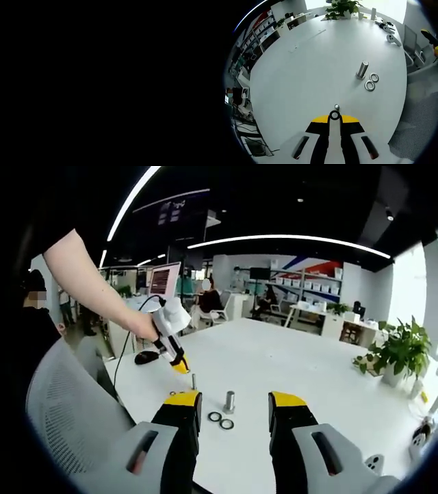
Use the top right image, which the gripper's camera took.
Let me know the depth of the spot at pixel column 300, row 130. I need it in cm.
16.6 centimeters
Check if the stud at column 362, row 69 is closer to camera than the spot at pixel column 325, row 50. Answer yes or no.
Yes
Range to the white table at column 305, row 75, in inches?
9.7 inches
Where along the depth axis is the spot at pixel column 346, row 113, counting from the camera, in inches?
7.1 inches
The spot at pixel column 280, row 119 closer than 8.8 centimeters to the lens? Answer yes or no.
No
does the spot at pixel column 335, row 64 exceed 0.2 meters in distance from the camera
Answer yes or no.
Yes
